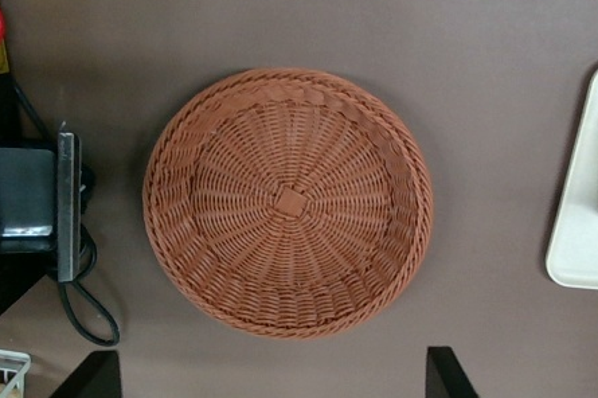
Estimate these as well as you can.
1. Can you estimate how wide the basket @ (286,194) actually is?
Best guess: 289 millimetres.
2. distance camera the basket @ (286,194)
The depth is 564 millimetres.
